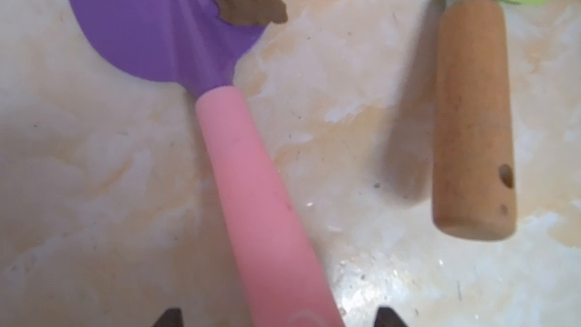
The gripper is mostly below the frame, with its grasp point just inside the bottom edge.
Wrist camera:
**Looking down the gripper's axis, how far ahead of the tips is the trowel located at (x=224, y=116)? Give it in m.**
0.037 m

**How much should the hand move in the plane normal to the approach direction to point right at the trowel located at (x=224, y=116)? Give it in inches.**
0.7 in left; 1.8 in up

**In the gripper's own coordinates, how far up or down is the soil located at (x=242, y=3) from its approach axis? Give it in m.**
0.076 m up

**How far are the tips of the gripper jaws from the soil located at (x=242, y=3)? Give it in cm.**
10.0 cm

